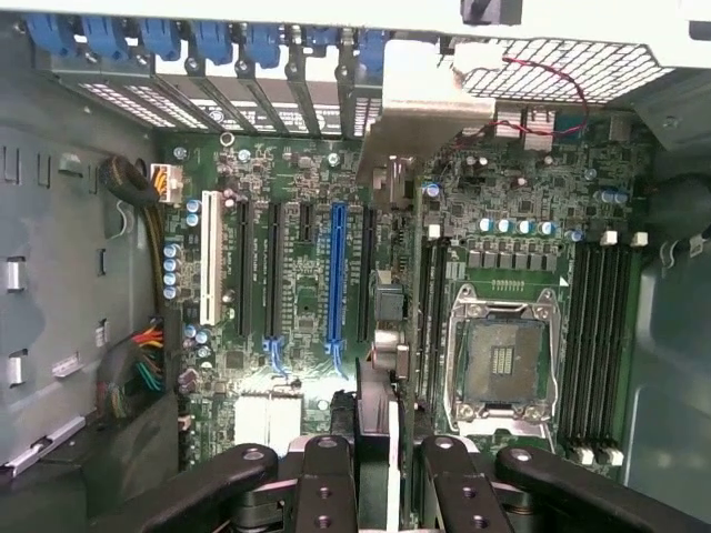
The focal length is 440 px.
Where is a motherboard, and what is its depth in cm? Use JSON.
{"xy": [292, 277], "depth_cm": 29.2}
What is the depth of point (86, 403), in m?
0.222
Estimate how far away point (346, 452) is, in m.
0.101
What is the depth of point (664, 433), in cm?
26.9
